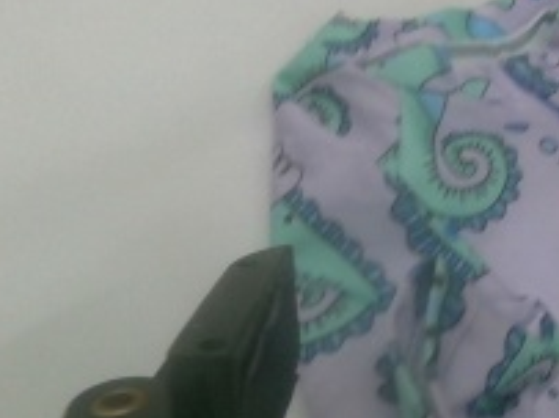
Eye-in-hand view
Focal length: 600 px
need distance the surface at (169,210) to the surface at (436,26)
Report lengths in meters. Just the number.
0.138
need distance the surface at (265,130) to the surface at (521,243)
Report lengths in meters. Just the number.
0.094
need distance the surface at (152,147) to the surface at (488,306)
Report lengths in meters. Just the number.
0.118
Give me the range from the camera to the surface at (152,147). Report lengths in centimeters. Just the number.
20.5
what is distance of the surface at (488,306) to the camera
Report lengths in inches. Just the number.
6.5
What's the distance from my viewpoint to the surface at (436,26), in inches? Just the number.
9.8
